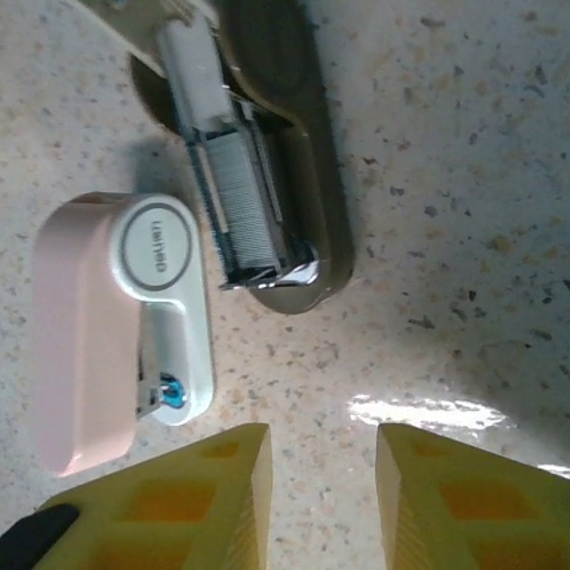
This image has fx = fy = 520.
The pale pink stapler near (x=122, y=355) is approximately 4.1 cm in width.
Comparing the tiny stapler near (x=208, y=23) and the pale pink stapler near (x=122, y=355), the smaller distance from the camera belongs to the tiny stapler.
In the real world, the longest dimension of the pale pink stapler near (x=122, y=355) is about 6.3 cm.
